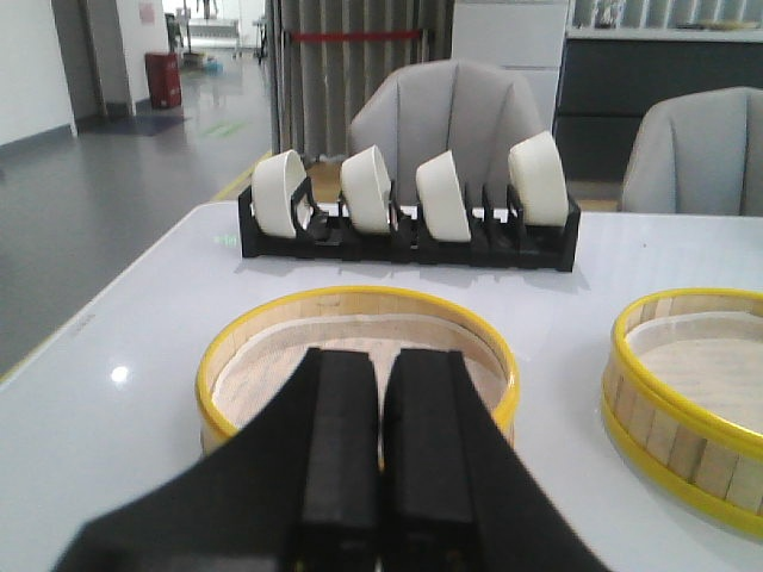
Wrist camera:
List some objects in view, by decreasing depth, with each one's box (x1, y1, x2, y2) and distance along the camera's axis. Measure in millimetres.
gray chair: [349, 60, 544, 206], 1560 mm
gray chair: [621, 87, 763, 216], 1034 mm
black rack: [238, 178, 581, 272], 720 mm
white cup: [340, 145, 391, 235], 706 mm
white cup: [252, 150, 311, 238], 705 mm
white cup: [416, 150, 471, 242], 688 mm
white cup: [508, 131, 569, 226], 686 mm
round tray with yellow rim: [196, 286, 519, 453], 465 mm
round tray with yellow rim: [602, 288, 763, 536], 454 mm

